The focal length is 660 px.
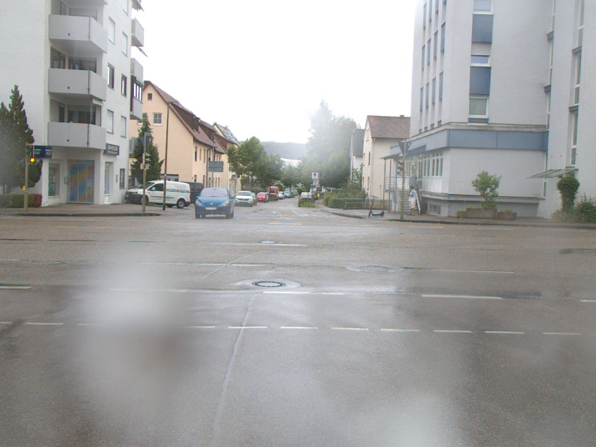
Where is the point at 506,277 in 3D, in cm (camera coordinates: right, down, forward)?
(472, 115, 1487)

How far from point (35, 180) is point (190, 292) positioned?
79.9 feet

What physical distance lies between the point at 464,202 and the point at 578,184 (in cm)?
759

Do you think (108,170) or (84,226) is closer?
(84,226)

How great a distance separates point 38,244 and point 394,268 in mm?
10645

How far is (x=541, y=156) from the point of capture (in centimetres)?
3719

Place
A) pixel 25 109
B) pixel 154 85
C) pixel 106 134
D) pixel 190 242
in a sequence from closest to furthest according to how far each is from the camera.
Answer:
pixel 190 242 → pixel 25 109 → pixel 106 134 → pixel 154 85

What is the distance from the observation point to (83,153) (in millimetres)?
39301

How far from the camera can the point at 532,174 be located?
122 ft

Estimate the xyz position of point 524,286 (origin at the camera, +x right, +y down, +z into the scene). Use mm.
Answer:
(4689, 1234, 13621)

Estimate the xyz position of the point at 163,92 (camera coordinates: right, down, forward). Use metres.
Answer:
(-14.24, -13.15, 69.12)

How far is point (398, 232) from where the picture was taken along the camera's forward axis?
80.8ft

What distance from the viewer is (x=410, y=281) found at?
13836 millimetres

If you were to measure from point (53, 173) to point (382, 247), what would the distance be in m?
25.8

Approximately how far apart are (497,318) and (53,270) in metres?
9.72

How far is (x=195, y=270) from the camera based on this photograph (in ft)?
48.7

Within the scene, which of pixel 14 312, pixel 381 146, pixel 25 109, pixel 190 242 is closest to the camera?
pixel 14 312

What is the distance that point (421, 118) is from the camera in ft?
154

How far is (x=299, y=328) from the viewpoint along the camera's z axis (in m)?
8.86

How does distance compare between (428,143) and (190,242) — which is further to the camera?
(428,143)

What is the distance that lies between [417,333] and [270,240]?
1300cm

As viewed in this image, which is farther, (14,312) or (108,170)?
(108,170)

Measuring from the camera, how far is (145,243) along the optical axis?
20045 millimetres
